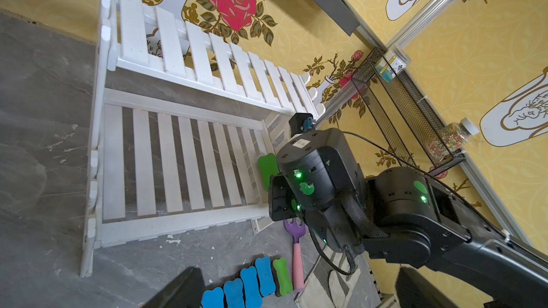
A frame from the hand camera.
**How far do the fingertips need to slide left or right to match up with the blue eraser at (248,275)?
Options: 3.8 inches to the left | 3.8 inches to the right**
3.8 inches to the left

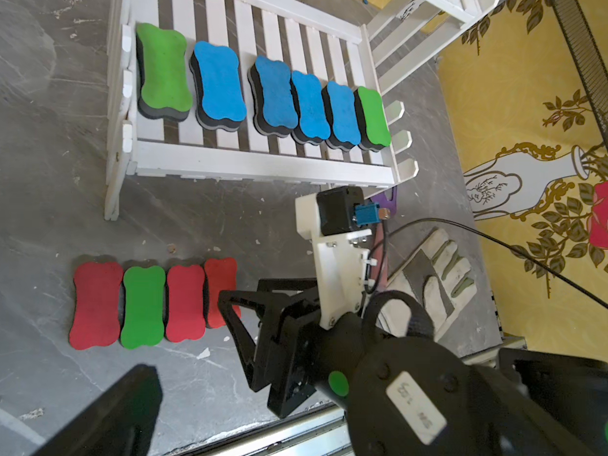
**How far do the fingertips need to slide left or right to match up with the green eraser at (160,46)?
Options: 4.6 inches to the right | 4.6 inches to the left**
4.6 inches to the left

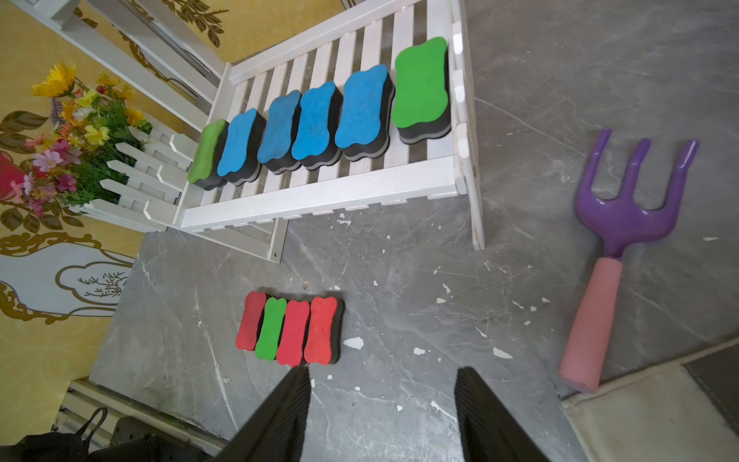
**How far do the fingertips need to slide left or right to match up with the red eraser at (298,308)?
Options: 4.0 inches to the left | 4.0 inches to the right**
4.0 inches to the left

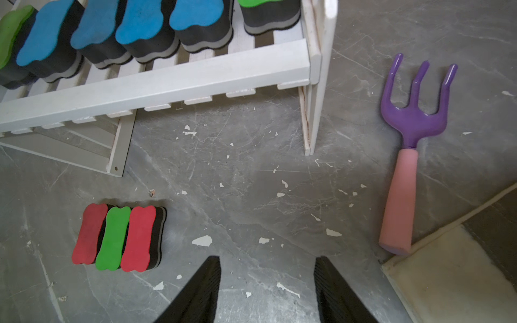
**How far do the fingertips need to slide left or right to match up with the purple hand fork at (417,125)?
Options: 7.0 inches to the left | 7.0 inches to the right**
7.0 inches to the right

